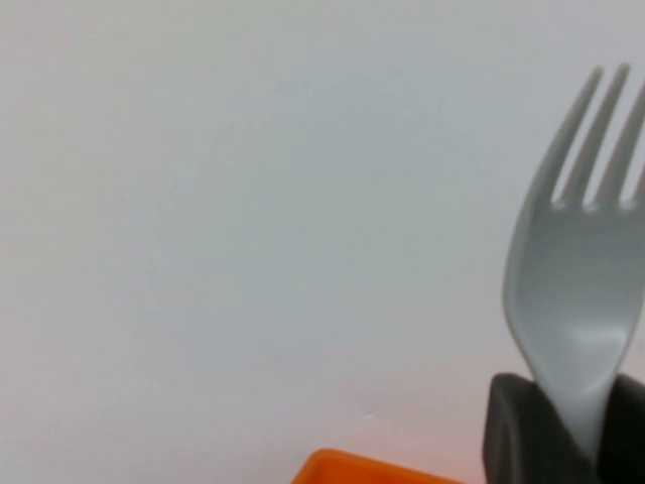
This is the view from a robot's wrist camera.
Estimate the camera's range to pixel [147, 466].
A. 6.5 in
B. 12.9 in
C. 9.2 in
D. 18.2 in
D
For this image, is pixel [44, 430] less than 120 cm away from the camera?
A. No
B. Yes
B
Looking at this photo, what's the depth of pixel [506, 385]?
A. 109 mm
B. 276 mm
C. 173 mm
A
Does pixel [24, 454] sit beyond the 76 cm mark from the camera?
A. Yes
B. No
B
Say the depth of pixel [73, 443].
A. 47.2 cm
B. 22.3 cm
A
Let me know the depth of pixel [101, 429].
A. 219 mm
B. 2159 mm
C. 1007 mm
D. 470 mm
D
